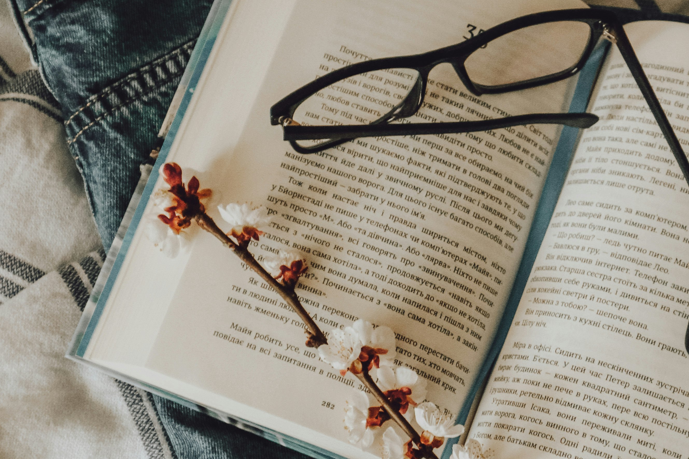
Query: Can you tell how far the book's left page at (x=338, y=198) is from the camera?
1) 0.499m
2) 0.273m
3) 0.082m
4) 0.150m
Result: 1
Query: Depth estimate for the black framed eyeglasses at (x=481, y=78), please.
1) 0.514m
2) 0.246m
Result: 1
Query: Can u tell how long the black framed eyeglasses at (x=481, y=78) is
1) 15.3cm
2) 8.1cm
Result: 1
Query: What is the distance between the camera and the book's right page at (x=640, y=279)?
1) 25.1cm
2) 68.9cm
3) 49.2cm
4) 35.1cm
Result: 3
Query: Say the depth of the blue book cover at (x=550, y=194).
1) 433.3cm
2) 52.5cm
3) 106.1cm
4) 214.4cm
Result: 2
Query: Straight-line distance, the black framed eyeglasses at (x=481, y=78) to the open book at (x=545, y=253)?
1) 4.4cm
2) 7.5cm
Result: 2
